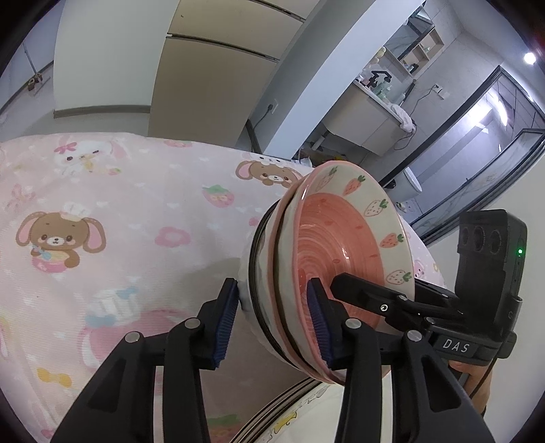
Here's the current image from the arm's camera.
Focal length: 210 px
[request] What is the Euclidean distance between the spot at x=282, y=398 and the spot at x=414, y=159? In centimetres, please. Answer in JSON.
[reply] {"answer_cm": 213.5}
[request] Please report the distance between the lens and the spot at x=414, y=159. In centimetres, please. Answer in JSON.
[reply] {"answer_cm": 156.9}
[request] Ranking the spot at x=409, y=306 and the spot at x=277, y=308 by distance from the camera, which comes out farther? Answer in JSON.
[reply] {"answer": "spot at x=409, y=306"}
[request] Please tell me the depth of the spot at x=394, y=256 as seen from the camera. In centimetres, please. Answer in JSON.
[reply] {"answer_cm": 13.5}
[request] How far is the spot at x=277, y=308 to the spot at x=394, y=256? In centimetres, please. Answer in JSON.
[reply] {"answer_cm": 10.8}
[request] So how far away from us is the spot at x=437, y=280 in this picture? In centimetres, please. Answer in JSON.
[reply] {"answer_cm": 34.7}
